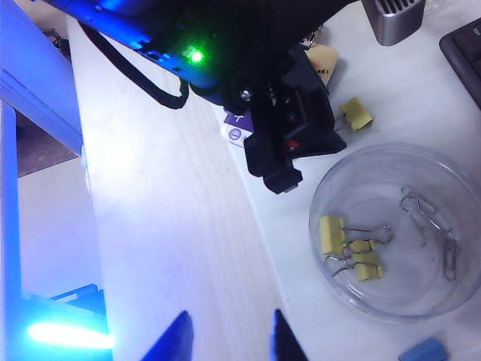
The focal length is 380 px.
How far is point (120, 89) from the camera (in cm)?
42.8
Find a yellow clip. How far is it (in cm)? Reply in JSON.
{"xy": [356, 113], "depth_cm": 30.0}
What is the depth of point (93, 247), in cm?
109.0
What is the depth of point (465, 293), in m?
0.246
